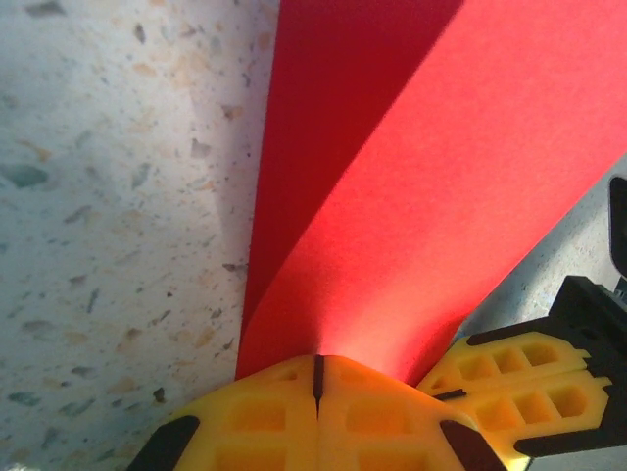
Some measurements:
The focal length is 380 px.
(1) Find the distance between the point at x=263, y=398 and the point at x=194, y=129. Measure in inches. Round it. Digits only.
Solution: 2
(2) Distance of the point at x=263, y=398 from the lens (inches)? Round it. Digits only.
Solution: 3
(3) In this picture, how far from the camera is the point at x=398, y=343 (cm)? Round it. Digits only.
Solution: 12
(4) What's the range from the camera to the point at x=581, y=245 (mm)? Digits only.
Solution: 258
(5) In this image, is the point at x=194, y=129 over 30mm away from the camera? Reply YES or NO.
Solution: YES
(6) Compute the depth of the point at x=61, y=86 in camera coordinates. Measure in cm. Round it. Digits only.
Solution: 4
